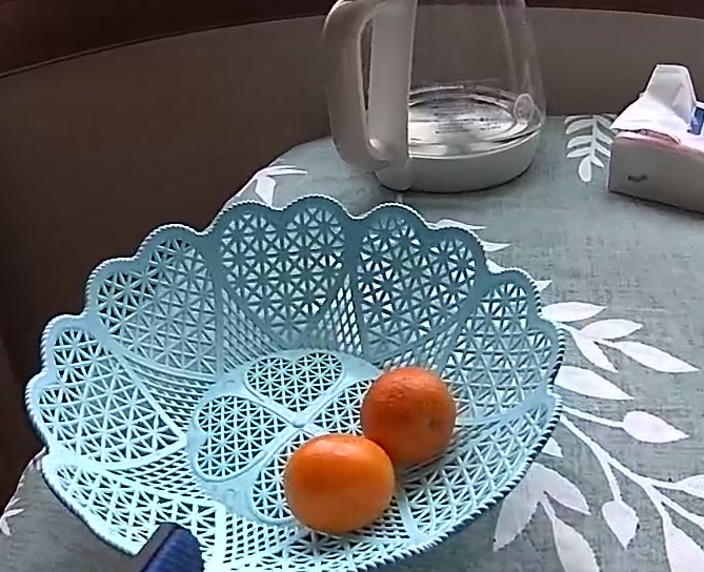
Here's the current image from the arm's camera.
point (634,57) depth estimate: 61.4 cm.
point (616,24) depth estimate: 60.4 cm.
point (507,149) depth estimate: 47.6 cm.
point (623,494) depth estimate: 23.2 cm.
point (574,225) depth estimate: 40.7 cm.
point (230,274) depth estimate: 33.4 cm.
